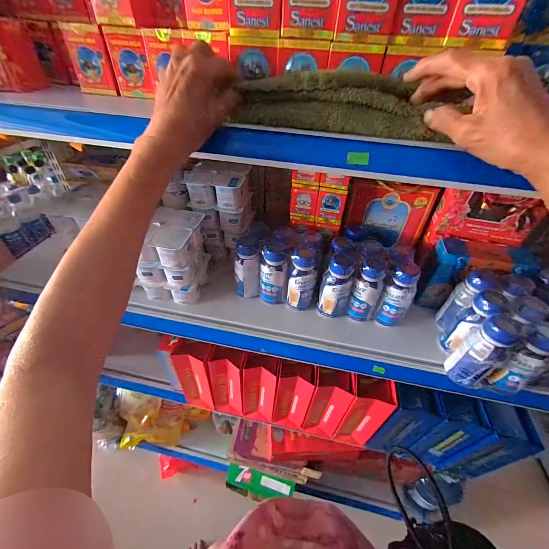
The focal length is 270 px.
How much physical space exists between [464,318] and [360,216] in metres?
0.277

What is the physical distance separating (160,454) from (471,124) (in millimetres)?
1456

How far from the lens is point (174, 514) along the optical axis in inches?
42.63

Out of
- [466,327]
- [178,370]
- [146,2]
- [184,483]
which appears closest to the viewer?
[146,2]

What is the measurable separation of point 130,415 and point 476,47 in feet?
4.488

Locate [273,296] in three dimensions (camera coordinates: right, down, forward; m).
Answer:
(-0.001, 0.048, 0.570)

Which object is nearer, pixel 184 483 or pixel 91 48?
pixel 91 48

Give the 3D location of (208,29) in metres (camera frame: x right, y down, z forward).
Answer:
(-0.076, -0.284, 0.308)

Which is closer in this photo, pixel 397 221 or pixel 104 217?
pixel 104 217

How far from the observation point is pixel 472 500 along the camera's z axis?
1.106m

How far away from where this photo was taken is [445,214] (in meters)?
0.519

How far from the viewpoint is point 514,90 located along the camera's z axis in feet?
0.655

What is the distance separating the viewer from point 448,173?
0.859 ft

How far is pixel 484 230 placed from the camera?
0.511 m

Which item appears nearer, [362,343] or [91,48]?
[91,48]

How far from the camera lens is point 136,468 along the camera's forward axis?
1.156m

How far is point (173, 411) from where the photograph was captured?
1121 mm

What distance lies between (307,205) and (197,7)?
33.9 centimetres

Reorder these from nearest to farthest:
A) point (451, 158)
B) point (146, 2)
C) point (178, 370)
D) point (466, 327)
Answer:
point (451, 158) → point (146, 2) → point (466, 327) → point (178, 370)

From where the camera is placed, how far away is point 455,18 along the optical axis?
256mm

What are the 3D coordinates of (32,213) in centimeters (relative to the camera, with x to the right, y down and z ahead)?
(-73.1, -18.3, 80.6)

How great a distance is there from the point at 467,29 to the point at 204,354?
630mm

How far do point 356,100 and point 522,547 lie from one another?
168.2 cm
